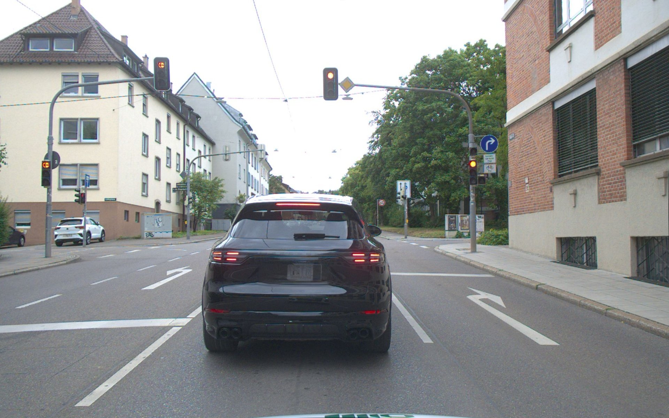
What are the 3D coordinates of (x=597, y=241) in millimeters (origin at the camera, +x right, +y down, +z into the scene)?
(6278, 830, 13729)

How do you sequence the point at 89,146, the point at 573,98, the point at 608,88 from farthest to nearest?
the point at 89,146 → the point at 573,98 → the point at 608,88

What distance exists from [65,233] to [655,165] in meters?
30.2

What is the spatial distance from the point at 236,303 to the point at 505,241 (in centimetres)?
1885

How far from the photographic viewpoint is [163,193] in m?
47.1

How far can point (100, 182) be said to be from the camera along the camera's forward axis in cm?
3678

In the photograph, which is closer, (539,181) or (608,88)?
(608,88)

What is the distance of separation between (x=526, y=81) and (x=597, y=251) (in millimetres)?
6639

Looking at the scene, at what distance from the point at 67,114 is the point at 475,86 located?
29791mm

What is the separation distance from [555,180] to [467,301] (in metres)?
7.62

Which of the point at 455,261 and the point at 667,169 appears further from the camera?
the point at 455,261

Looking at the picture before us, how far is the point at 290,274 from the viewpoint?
209 inches

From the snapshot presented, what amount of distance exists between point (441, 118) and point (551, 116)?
29409 mm

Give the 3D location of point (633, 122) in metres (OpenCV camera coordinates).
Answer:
(6.38, -1.73, 12.24)

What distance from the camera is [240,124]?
68533mm

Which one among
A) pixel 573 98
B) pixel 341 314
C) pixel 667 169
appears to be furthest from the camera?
pixel 573 98

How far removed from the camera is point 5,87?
121ft

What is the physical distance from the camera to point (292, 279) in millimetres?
5256

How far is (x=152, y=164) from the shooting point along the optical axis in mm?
44077

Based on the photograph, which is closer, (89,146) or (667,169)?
(667,169)

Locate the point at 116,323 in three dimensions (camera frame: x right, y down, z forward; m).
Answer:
(-3.03, 1.52, 7.62)

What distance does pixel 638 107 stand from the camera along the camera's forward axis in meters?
12.1

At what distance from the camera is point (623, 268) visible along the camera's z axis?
12.4m
